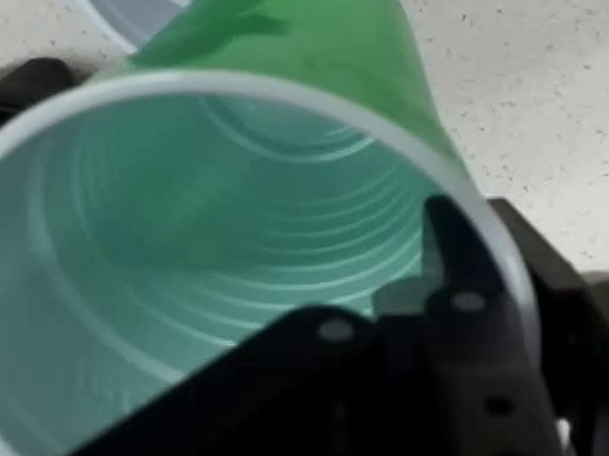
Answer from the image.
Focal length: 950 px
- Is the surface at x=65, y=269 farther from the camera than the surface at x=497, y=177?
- no
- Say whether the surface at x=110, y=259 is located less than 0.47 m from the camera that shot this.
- yes
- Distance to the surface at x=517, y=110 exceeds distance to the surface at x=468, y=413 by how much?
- around 0.331 m
